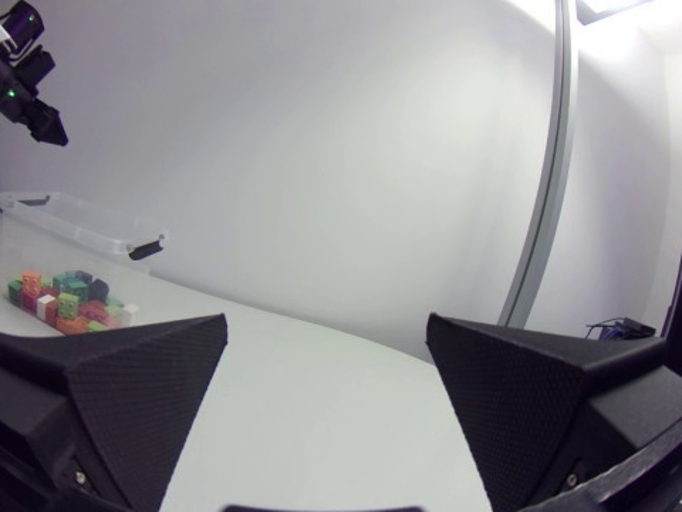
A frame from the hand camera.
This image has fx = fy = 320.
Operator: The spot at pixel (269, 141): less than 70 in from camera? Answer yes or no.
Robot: Yes.
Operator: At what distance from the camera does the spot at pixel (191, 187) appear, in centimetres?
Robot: Estimated at 73 cm.
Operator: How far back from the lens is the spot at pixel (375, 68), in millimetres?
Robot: The depth is 748 mm.
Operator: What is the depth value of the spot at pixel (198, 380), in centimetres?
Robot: 8 cm from the camera.
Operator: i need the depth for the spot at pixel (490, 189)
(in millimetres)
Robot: 865 mm from the camera.
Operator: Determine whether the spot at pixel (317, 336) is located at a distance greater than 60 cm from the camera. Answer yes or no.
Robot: Yes.
